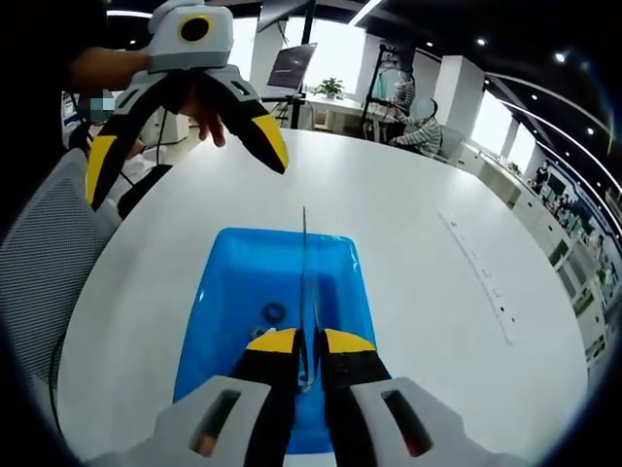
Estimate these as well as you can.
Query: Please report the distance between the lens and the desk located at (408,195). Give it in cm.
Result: around 40 cm
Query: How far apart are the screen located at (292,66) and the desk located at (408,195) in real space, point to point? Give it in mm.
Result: around 737 mm
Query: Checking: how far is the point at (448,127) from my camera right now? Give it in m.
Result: around 1.63 m
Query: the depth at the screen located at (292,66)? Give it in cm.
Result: around 64 cm
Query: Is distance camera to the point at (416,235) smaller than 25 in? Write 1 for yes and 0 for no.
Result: 1
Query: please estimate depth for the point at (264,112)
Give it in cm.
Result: around 14 cm
